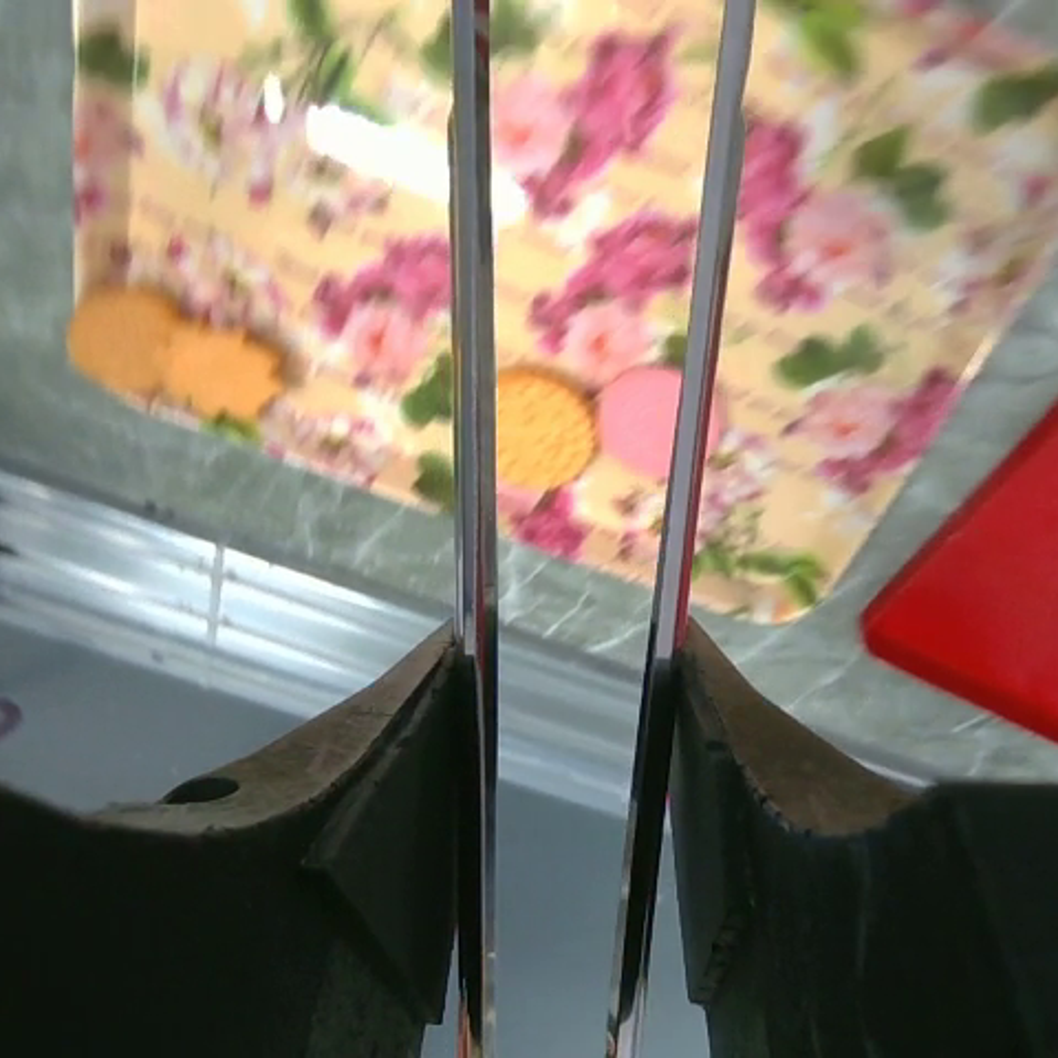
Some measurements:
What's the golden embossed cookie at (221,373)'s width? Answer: 4.0 cm
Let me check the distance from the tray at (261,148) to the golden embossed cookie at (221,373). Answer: 7.8 cm
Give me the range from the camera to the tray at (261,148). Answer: 27.8 cm
